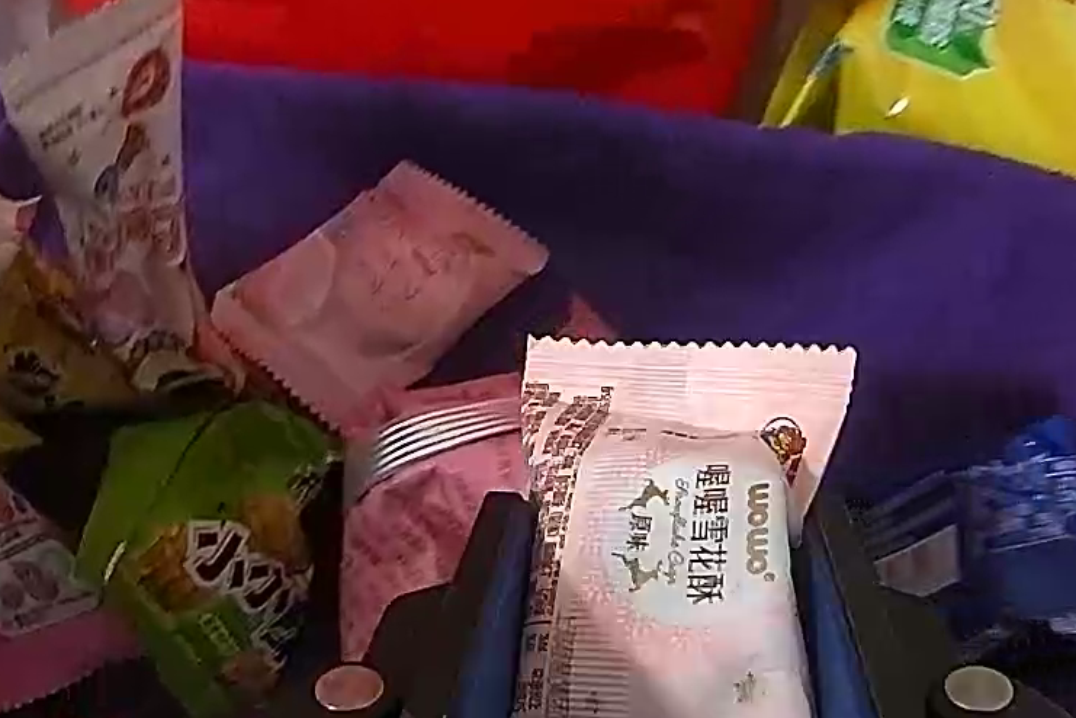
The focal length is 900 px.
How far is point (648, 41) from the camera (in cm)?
20.3
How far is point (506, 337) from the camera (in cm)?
21.5
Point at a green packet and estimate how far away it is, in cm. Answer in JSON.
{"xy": [190, 538], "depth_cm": 14.3}
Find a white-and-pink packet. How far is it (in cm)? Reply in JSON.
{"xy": [352, 316], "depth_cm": 20.2}
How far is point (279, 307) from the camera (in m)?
0.198
